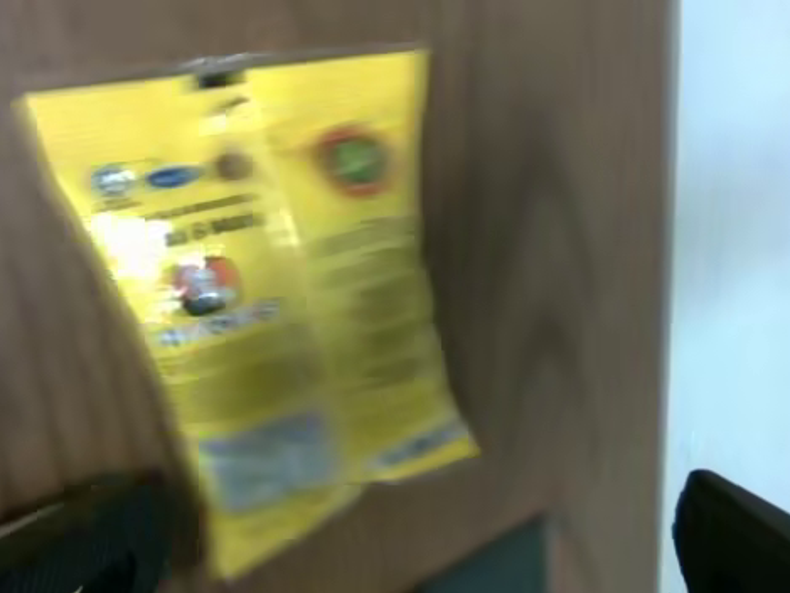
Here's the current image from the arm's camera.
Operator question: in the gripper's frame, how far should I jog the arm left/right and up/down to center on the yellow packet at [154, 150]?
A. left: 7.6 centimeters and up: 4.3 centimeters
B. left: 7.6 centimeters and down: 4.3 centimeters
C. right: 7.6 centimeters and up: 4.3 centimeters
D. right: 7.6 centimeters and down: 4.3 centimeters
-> A
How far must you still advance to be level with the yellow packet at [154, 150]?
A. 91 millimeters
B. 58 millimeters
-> A
